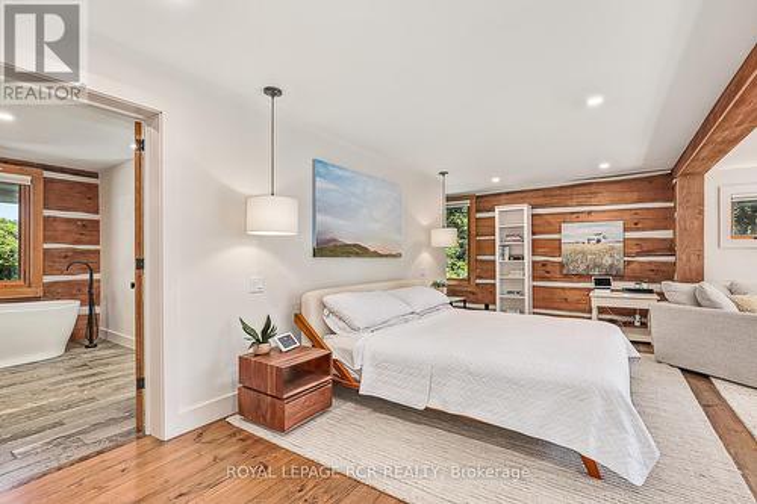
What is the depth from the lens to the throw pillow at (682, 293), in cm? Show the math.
Opposite edges: (661, 282), (699, 306)
True span across the line of sight: about 46.5 cm
Span in pixels = sqrt((699 - 661)^2 + (306 - 282)^2) = 45 px
Focal length: about 380 px
Distance from the camera = focal length * true span / span in pixels = 380 * 46.5 / 45 = 392.7 cm
